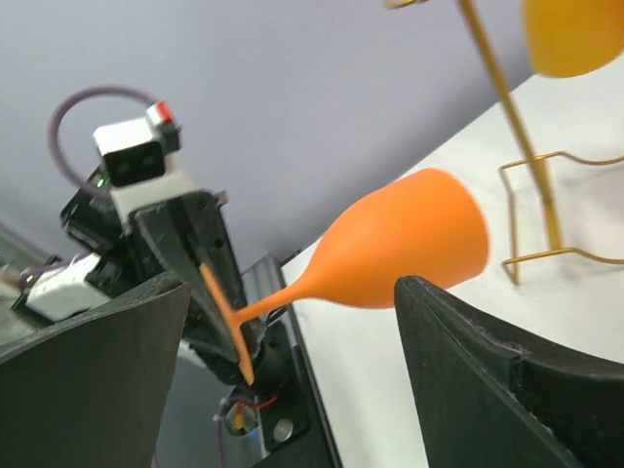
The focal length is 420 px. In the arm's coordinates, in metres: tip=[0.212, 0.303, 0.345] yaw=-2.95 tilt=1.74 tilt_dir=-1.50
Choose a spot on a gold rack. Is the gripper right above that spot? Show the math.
Gold rack: pixel (533, 161)
Spot straight below the gripper: below the image
Offset right in the image ≈ 0.139 m
Offset up in the image ≈ 0.279 m
Image right, in the arm's axes = (cos(yaw), sin(yaw)) = (cos(-2.95), sin(-2.95)) = (-0.982, -0.190)
Image up, in the arm's axes = (-sin(yaw), cos(yaw)) = (0.190, -0.982)
Move = offset right × image right + offset up × image up = 0.139 × (-0.982, -0.190) + 0.279 × (0.190, -0.982) = (-0.083, -0.300) m
Goal = tip + move = (0.212, 0.303) + (-0.083, -0.300) = (0.129, 0.003) m
Length of the move = √((-0.083)² + (-0.300)²) = 0.311 m
Lined up (within 0.02 m)? 0.311 ≥ 0.02, so no
